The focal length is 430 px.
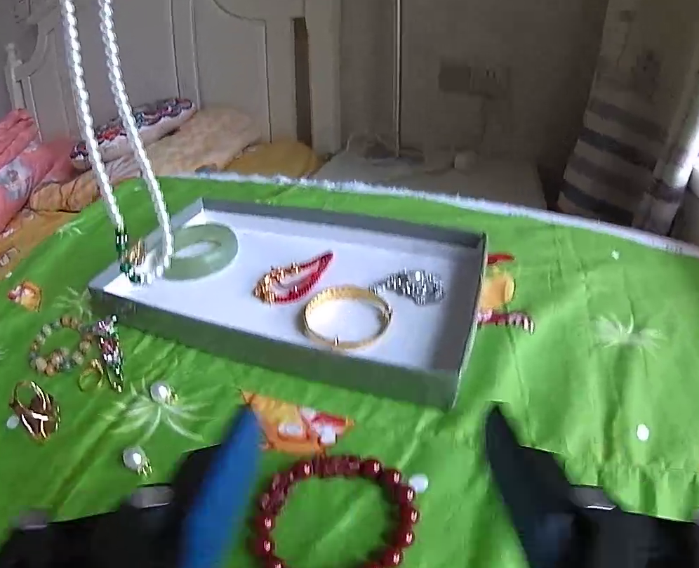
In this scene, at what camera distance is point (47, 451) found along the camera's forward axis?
21.2cm

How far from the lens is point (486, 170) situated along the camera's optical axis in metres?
0.963

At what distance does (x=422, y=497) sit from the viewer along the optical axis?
0.195 meters

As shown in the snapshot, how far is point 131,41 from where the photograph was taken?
3.664 ft

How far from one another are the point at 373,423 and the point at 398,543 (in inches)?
2.91

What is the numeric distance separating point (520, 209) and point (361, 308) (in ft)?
0.831

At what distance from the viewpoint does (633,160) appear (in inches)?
25.18

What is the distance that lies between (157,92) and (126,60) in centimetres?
18.1

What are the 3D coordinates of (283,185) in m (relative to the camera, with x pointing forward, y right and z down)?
(0.521, -0.082, -0.122)

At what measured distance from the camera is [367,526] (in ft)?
0.601

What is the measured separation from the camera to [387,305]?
1.007 feet

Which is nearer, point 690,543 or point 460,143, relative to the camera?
point 690,543

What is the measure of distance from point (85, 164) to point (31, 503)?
40.42 inches

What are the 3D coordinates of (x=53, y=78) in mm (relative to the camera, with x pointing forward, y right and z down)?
(1271, -1171, -820)

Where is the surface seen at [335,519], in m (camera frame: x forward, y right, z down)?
(0.187, -0.008, 0.113)

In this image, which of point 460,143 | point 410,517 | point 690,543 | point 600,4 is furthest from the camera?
point 460,143

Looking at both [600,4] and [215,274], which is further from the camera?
[600,4]

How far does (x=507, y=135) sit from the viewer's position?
3.345ft

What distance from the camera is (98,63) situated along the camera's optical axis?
118.9cm

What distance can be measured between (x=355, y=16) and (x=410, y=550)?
1.133 metres

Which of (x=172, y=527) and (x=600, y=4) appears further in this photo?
(x=600, y=4)

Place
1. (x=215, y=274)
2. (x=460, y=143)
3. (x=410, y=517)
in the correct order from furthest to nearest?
1. (x=460, y=143)
2. (x=215, y=274)
3. (x=410, y=517)

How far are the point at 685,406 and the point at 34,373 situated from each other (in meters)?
0.477
